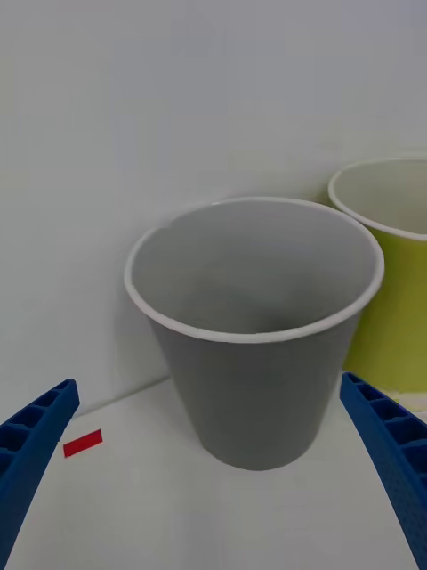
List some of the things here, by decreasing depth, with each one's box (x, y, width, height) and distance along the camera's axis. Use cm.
gray paper cup: [125, 198, 258, 272]; 42.5 cm
red tape strip: [63, 429, 40, 29]; 42.2 cm
green paper cup: [328, 159, 99, 249]; 38.9 cm

